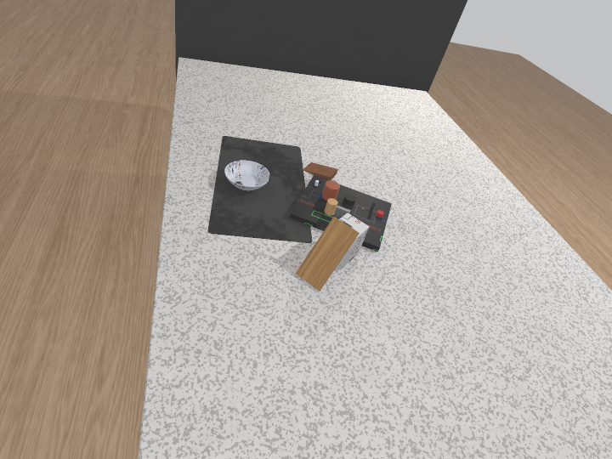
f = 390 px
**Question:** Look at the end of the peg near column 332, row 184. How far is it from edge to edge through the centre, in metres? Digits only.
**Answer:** 0.035

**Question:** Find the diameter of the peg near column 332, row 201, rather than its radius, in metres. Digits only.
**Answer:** 0.024

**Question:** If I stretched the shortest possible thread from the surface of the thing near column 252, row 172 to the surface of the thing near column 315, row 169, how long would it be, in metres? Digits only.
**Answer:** 0.118

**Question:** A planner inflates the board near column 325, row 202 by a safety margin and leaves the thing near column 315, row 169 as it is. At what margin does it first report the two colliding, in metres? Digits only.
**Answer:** 0.012

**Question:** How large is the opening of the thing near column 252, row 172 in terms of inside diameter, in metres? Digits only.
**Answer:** 0.100

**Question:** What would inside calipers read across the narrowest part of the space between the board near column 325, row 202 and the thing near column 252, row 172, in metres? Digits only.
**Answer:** 0.082

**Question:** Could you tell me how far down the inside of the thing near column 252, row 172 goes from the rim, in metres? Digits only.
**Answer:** 0.024

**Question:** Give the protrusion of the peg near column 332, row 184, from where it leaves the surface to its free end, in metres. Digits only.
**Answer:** 0.036

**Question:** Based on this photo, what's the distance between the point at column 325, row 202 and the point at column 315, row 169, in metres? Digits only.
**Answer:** 0.146

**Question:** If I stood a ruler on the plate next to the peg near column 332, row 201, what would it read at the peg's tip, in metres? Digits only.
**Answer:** 0.031

